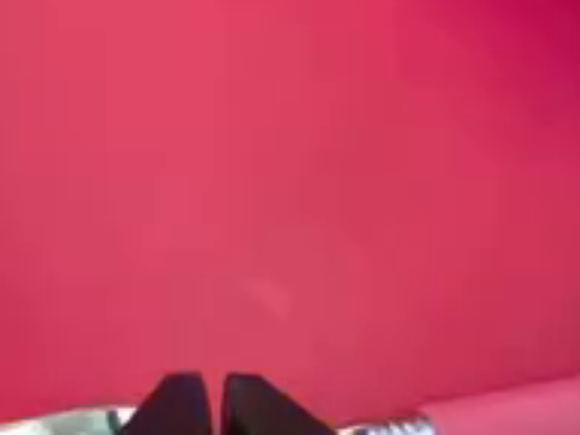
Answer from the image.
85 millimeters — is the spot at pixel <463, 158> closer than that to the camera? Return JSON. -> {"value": false}
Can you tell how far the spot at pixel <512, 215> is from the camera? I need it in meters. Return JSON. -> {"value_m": 0.202}
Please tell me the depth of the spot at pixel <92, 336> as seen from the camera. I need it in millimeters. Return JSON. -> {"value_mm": 176}
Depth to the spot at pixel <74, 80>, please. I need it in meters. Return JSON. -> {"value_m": 0.185}
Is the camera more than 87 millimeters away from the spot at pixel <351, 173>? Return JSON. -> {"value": true}
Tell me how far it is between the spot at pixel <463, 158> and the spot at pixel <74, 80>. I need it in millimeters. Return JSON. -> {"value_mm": 78}
